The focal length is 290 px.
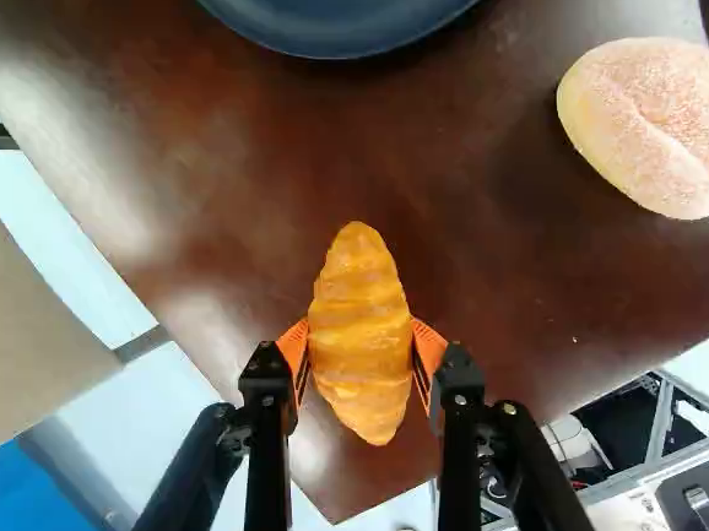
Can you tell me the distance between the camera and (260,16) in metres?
0.194

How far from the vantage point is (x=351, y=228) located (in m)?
0.160

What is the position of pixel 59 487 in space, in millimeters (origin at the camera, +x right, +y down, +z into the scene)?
(-1369, 1026, 1246)

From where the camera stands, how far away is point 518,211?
0.201 meters

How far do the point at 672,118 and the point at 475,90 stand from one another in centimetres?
10.4

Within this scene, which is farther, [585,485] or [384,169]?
[585,485]

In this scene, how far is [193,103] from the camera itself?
22.3cm

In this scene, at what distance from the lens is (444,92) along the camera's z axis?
19.8 centimetres

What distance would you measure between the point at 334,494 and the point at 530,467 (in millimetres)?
235

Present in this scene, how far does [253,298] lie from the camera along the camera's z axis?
0.240m

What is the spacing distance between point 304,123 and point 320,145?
0.74 inches

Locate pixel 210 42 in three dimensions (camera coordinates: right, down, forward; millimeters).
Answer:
(-102, -157, 215)

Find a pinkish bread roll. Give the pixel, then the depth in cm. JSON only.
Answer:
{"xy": [663, 125], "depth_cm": 13.6}

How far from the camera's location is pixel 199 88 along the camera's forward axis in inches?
8.70

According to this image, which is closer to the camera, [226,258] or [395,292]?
[395,292]

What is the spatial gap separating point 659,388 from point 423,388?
73.0cm

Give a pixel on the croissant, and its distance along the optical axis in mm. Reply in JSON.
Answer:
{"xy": [360, 307], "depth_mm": 152}

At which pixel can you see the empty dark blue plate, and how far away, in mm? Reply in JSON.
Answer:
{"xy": [337, 20], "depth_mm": 191}

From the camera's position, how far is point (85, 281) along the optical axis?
3.598ft

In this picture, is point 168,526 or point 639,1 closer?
point 168,526
